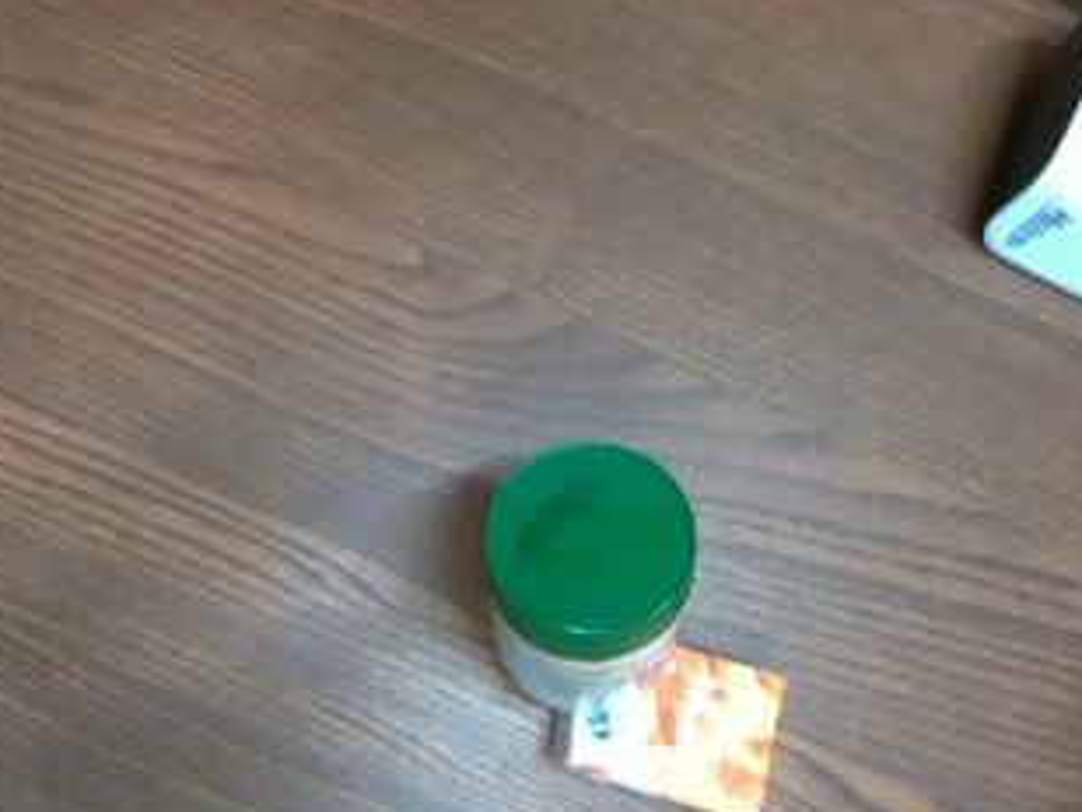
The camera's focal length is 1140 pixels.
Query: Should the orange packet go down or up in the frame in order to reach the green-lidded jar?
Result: up
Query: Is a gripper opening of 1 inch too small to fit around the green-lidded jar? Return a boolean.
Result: true
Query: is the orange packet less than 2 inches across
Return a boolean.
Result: false
